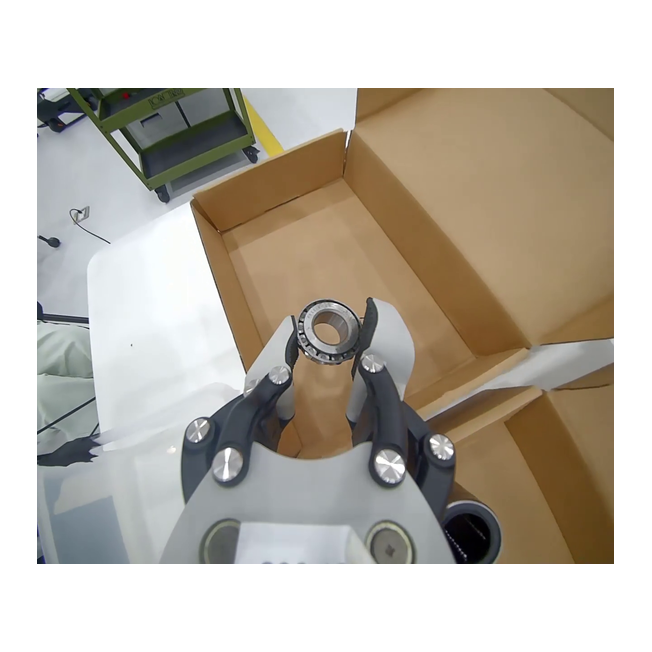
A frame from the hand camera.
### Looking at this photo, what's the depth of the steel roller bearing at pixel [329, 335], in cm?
The steel roller bearing at pixel [329, 335] is at a depth of 24.0 cm.

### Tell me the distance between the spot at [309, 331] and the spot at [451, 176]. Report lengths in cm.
The distance separating the spot at [309, 331] and the spot at [451, 176] is roughly 22.0 cm.

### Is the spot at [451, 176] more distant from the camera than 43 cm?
No.

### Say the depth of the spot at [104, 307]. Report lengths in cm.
The spot at [104, 307] has a depth from the camera of 30.1 cm.

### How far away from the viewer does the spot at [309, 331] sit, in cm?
The image puts the spot at [309, 331] at a depth of 11.4 cm.

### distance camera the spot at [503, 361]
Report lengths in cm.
The spot at [503, 361] appears at a camera distance of 15.8 cm.

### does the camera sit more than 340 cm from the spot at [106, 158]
No.

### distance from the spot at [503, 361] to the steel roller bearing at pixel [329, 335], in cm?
The distance separating the spot at [503, 361] and the steel roller bearing at pixel [329, 335] is roughly 15.5 cm.

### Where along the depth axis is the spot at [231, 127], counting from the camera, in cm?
The spot at [231, 127] is at a depth of 115.5 cm.

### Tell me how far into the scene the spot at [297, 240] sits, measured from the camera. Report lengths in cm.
Along the camera's viewing axis, the spot at [297, 240] is 28.9 cm out.

